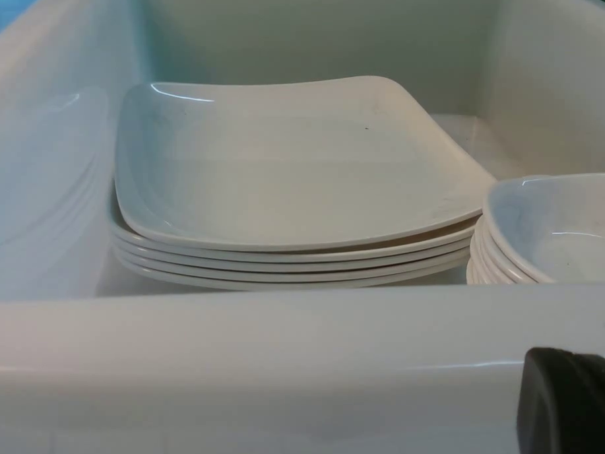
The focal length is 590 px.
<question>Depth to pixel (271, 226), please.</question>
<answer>Depth: 375 mm.</answer>
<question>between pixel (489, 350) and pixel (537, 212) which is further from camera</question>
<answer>I'd go with pixel (537, 212).</answer>
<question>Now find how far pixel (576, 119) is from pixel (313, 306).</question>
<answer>Straight line: 373 mm.</answer>
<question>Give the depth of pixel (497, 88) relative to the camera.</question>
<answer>That's 573 mm.</answer>
